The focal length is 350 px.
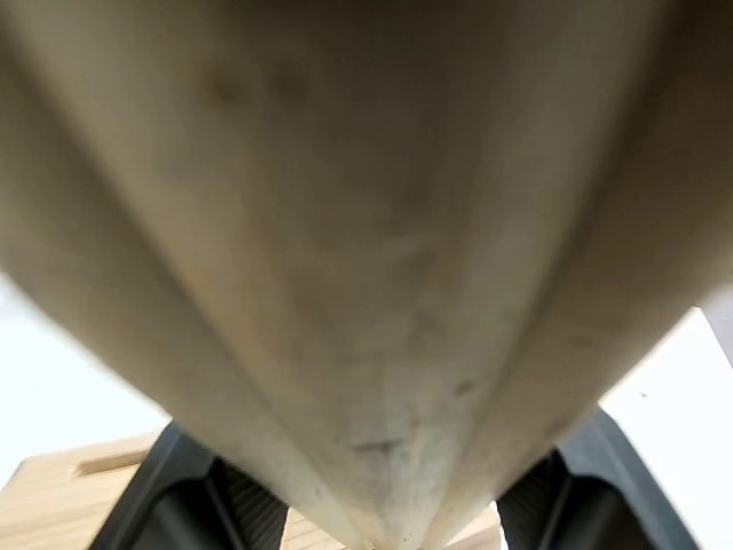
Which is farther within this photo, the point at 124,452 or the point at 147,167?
the point at 124,452

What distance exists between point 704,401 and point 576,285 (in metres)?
0.352

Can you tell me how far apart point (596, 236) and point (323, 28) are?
39 millimetres

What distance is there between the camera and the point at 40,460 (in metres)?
0.188

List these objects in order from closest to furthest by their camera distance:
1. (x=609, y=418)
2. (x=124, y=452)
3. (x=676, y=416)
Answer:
(x=609, y=418) → (x=124, y=452) → (x=676, y=416)

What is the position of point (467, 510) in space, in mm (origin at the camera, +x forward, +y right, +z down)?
(67, 17, 41)

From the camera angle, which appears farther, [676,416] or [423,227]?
[676,416]

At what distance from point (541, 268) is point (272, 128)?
0.036m

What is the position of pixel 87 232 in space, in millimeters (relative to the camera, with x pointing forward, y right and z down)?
(40, -34, -8)

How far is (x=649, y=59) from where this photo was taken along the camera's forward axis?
3.8cm

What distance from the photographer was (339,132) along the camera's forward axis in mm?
40

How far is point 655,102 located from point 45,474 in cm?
27.4

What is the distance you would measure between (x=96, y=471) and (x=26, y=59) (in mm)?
219

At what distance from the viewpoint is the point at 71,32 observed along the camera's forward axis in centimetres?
3.7

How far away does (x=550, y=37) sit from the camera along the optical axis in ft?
0.122

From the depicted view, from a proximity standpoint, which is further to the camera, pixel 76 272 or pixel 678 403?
pixel 678 403

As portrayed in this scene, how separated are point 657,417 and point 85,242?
1.136ft

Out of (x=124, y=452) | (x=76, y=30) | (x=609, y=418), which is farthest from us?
(x=124, y=452)

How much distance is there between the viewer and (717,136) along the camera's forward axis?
1.47 inches

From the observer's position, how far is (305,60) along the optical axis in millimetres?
38

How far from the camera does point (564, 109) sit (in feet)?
0.124

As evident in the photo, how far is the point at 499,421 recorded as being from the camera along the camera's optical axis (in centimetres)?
5.6

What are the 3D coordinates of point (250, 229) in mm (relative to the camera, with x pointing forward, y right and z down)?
(42, -16, -8)
